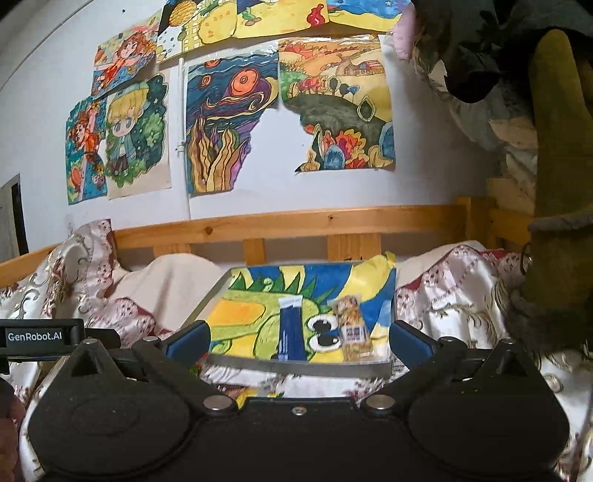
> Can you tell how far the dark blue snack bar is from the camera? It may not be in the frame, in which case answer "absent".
423 millimeters
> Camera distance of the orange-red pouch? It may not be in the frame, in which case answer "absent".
absent
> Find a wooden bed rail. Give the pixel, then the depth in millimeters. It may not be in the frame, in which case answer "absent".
296,226, 596 millimeters
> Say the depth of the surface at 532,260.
211 millimeters
